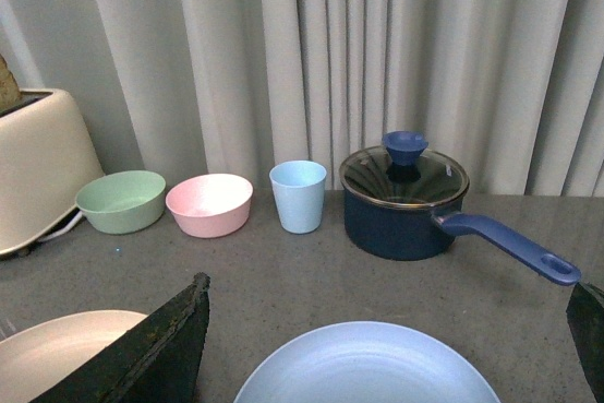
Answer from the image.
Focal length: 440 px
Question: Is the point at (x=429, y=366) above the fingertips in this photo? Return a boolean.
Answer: false

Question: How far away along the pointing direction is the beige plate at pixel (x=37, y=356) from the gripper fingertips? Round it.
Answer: around 20 centimetres

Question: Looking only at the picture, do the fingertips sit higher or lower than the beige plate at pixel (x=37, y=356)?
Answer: higher

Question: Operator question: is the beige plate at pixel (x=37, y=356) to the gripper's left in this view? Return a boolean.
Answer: true

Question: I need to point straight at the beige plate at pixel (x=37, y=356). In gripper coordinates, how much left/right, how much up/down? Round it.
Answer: 30 centimetres to the left and 26 centimetres down

